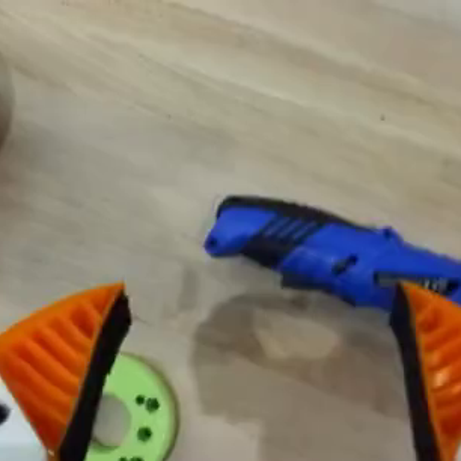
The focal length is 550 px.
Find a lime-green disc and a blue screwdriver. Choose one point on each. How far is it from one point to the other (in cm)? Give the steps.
Lime-green disc: at (122, 422), depth: about 37.0 cm
Blue screwdriver: at (357, 259), depth: about 31.3 cm
Difference in the image plane: about 18.2 cm
Depth difference = 37.0 - 31.3 = 5.7 cm
Distance = sqrt(difference in the image plane^2 + depth difference^2) = sqrt(18.2^2 + 5.7^2) = 19.1 cm
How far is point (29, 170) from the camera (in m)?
0.408
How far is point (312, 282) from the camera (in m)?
0.328
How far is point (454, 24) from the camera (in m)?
0.396
